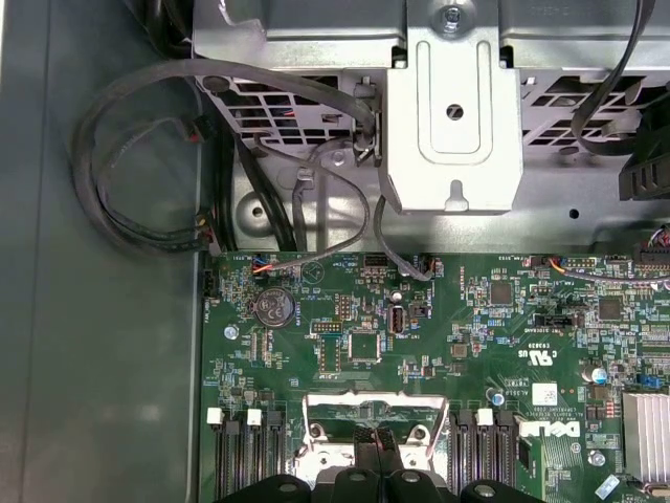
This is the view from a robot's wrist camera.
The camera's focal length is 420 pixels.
### Pixel (270, 243) from pixel (225, 446), distance? Measure in centimetres.
11.4 cm

### What's the distance from my viewpoint to pixel (539, 96)? Measure in centimetres.
17.4 cm

### i need the depth for pixel (270, 243)
Measure in centimetres.
24.6 cm

### Under 29 cm from the camera, pixel (225, 446)?
yes

### How much distance separates the camera from pixel (525, 358)? Measure in centimetres.
22.1 cm

### Now find how far pixel (539, 96) is from pixel (287, 367). Measure in centimetres.
17.8 cm

### Please tell me the depth of pixel (313, 140) as seen from the camera. Measure in centimetres.
23.2 cm

### Please report the distance between the lens and pixel (206, 333). Measure in centimetres.
22.8 cm

